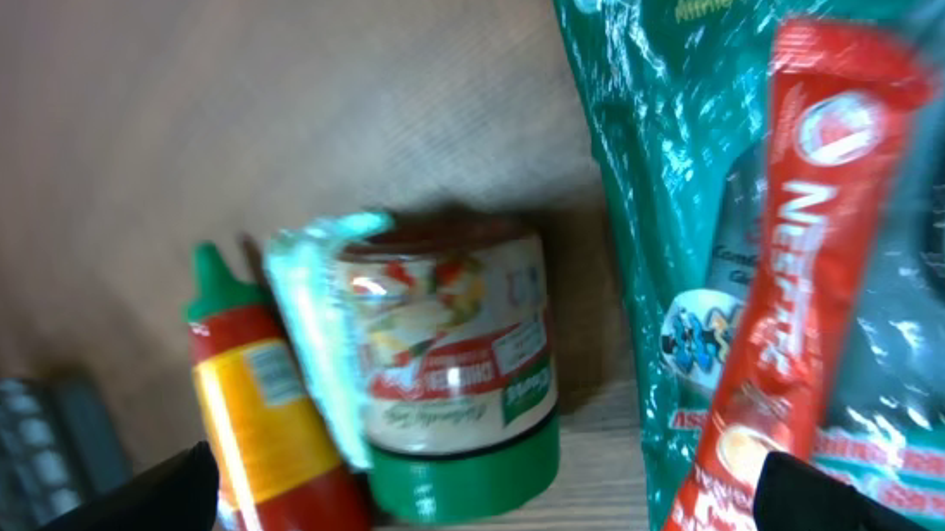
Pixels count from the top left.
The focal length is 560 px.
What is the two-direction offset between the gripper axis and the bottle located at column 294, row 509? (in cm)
left 8.8 cm and down 13.3 cm
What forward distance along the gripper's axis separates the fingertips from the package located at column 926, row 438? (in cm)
about 2.6 cm
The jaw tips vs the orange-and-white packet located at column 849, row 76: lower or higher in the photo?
lower
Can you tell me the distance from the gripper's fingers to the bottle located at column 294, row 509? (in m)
about 0.196 m
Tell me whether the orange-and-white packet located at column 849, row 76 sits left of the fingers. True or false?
false
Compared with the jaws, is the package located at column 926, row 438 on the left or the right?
right
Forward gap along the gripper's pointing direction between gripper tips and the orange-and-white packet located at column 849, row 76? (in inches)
about 2.2 in
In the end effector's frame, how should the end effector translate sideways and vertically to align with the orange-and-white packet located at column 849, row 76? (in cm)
right 7.8 cm and up 6.0 cm
